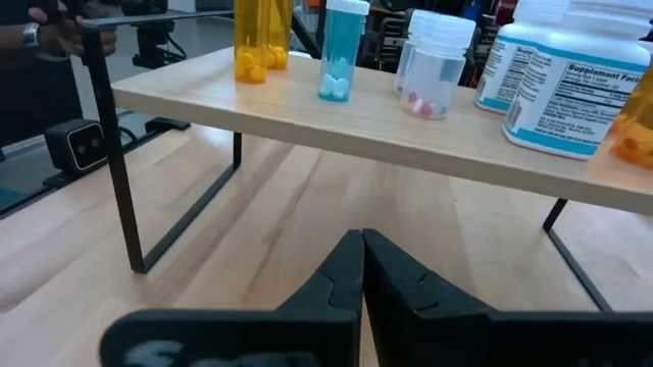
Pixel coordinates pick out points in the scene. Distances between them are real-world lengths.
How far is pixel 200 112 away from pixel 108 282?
15.5cm

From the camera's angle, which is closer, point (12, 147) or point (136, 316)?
point (136, 316)

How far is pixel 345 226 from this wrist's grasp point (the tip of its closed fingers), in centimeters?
24.0

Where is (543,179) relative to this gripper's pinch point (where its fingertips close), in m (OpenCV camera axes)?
(0.100, -0.021, 0.060)

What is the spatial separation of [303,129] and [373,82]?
0.14 metres

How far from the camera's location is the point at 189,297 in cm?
24.0

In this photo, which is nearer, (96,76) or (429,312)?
(429,312)

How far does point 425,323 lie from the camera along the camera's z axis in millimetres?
53

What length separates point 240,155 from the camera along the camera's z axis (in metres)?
0.43

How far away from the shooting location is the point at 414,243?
1.120ft

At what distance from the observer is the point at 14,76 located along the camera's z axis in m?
1.73

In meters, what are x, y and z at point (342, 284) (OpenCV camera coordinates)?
(0.003, 0.020, 0.067)

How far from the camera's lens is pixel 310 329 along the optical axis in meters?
0.04

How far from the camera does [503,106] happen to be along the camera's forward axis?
0.847 ft

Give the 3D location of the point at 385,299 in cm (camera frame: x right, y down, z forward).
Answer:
(1.3, 2.6, 7.4)

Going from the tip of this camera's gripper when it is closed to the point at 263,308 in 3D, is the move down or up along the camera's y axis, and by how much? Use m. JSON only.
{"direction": "down", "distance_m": 0.072}

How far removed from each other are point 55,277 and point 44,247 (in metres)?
0.04

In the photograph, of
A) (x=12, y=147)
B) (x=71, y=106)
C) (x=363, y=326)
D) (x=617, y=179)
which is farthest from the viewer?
(x=71, y=106)

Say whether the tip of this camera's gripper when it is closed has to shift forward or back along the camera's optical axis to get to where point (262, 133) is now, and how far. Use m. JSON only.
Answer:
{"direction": "forward", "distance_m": 0.073}

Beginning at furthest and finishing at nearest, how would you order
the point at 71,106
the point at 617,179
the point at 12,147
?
the point at 71,106
the point at 12,147
the point at 617,179

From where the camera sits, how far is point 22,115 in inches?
71.51

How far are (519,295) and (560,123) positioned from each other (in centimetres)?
17.6

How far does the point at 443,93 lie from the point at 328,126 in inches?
3.17

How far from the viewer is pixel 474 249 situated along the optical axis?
13.66 inches

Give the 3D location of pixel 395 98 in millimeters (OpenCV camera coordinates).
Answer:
(51, -66, 252)

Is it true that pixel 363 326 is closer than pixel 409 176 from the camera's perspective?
Yes

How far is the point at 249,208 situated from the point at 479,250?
0.25 meters
